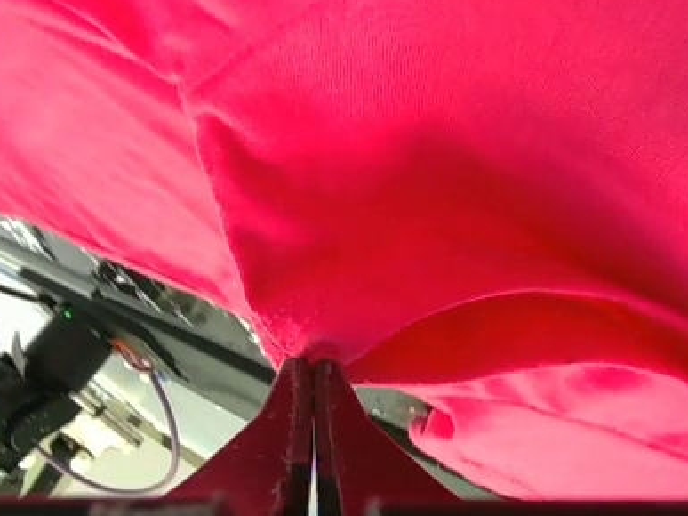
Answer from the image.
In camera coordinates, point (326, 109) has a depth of 0.166 meters.
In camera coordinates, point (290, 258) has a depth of 0.187 meters.
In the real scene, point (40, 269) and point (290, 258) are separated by 0.507 meters, point to point.
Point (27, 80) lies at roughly 0.284 meters from the camera.
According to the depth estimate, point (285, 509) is 0.072 meters from the camera.
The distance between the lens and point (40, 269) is 0.621 meters.
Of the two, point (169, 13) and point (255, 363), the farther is point (255, 363).
